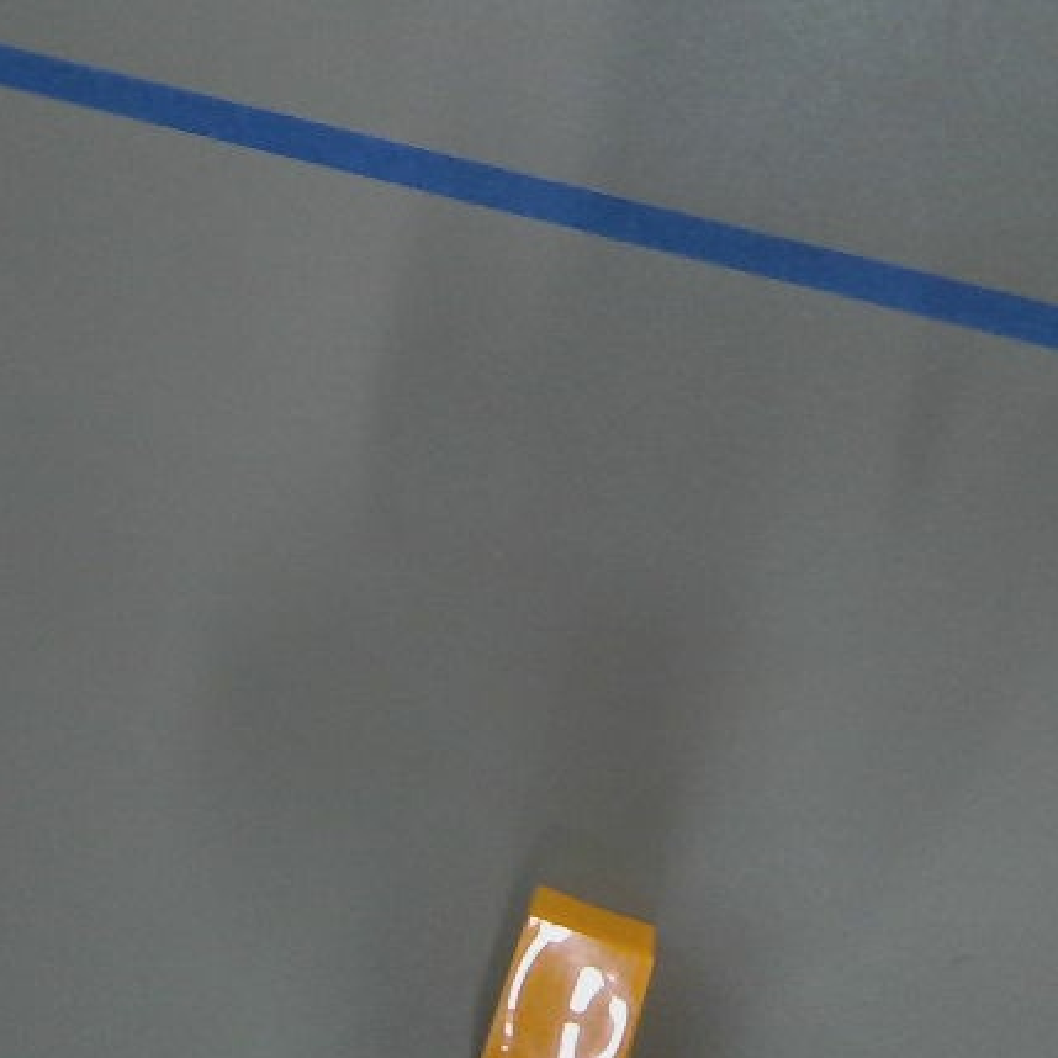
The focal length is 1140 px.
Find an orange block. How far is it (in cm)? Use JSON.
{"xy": [561, 1037], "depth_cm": 25.7}
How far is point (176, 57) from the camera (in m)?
0.284
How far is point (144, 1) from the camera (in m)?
0.284
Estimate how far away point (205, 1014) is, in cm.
29.6
